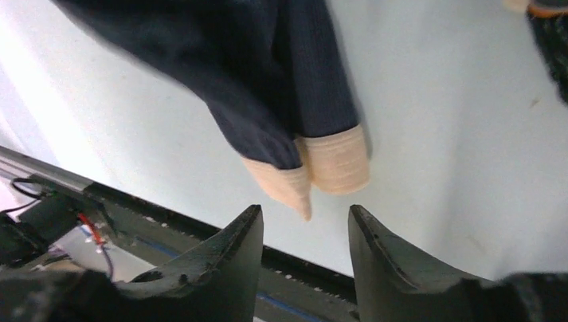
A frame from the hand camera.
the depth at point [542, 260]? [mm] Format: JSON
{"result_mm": 178}
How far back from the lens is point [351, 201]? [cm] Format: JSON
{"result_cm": 23.3}
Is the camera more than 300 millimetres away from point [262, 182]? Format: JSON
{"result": false}
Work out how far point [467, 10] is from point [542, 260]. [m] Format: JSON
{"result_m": 0.142}
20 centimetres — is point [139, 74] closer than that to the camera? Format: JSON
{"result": false}
